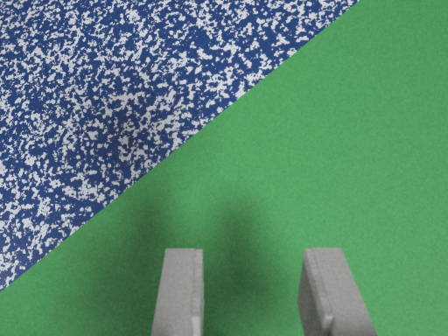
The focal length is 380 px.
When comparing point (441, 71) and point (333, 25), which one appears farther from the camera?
point (333, 25)

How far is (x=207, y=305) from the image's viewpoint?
0.604ft

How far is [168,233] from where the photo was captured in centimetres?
19.9

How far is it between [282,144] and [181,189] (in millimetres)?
59

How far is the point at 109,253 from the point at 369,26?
0.185 metres

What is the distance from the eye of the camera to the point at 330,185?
18.4 cm

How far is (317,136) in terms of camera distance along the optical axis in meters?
0.192

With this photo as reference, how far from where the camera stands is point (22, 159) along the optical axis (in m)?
0.236

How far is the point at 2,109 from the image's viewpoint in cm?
25.1

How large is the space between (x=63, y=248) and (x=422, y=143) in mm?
196

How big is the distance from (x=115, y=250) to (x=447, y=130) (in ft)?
0.581

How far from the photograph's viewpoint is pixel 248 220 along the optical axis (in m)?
0.190

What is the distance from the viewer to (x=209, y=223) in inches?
7.66

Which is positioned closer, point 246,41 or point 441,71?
point 441,71

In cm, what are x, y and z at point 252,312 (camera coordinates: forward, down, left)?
(17.8, 6.8, -1.3)

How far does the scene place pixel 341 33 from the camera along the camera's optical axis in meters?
0.203

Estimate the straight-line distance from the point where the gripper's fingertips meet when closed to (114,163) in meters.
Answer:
0.137

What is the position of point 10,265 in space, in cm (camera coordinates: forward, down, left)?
(21.9, 5.7, 12.4)

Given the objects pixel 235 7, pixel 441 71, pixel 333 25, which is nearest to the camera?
pixel 441 71

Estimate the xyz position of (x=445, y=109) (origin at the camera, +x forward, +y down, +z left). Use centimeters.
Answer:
(18.0, -2.8, -10.6)

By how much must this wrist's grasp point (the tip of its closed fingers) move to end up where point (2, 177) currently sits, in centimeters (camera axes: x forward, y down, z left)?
(13.0, -2.4, 14.7)

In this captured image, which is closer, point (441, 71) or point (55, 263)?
point (441, 71)

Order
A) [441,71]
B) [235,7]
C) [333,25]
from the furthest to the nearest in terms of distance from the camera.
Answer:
[235,7] > [333,25] > [441,71]

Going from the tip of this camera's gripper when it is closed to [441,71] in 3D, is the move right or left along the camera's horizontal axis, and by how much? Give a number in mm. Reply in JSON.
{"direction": "right", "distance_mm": 99}

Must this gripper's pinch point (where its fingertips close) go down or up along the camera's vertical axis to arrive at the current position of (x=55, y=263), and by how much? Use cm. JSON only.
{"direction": "down", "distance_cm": 2.2}

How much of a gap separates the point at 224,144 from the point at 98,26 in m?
0.124

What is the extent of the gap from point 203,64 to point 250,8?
44 millimetres
